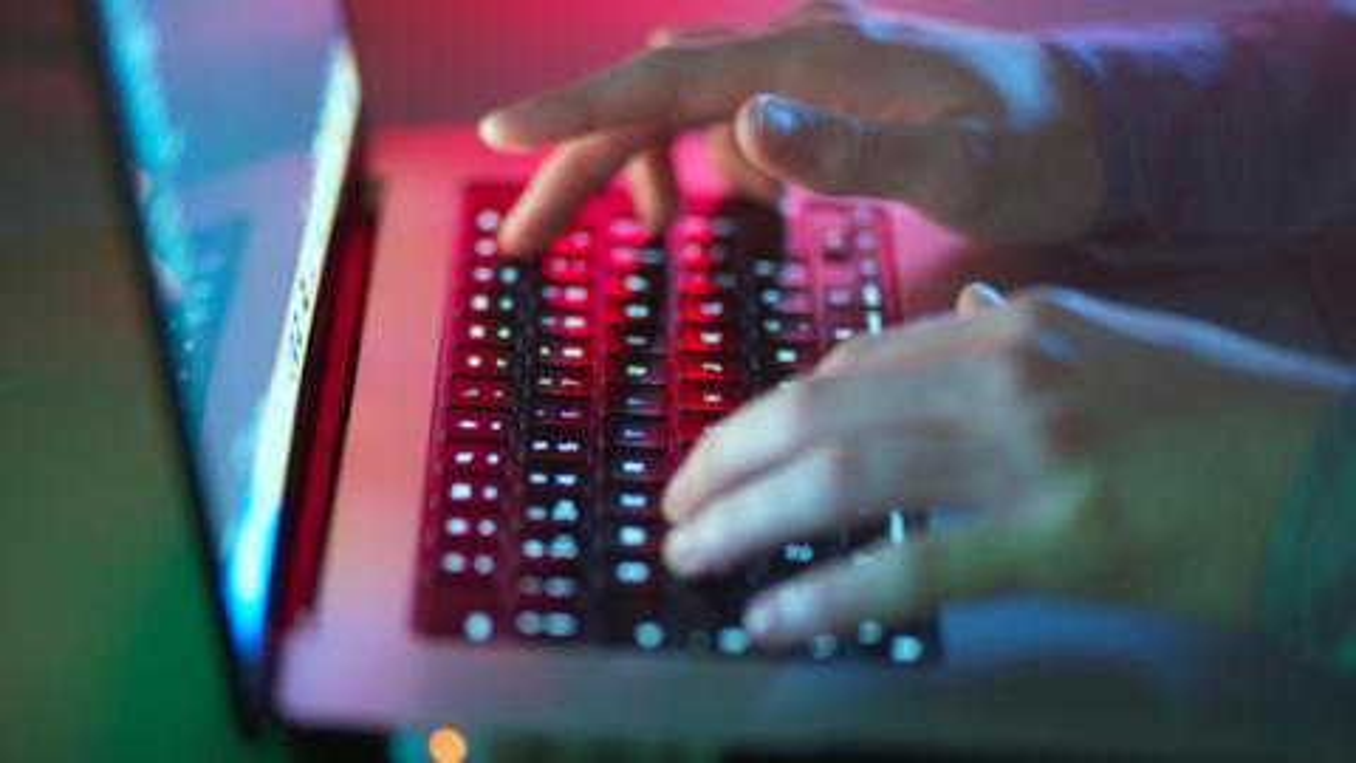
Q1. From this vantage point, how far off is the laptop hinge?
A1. 107.0 centimeters

